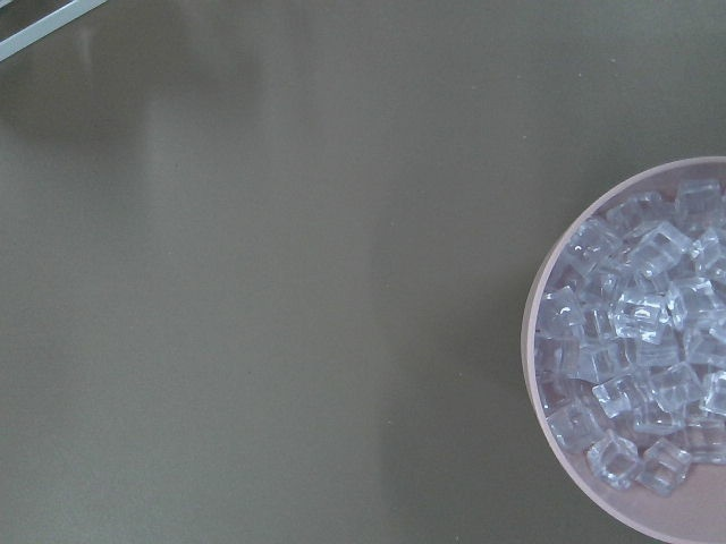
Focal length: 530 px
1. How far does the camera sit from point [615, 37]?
Point [615, 37] sits about 0.367 m away.
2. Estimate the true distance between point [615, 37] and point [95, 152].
Best guess: 0.372 m.
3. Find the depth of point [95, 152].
Looks like 0.369 m.
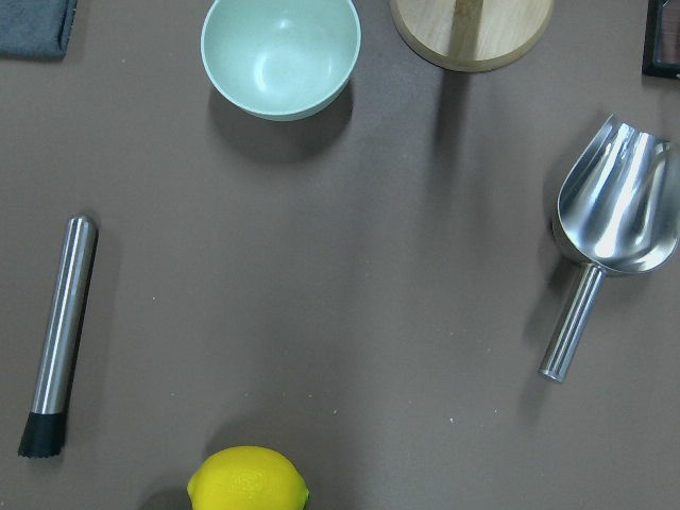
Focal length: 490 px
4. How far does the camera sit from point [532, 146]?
Point [532, 146] sits about 0.439 m away.
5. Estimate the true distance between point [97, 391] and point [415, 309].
Best guess: 0.288 m.
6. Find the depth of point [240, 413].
Looks like 0.421 m.
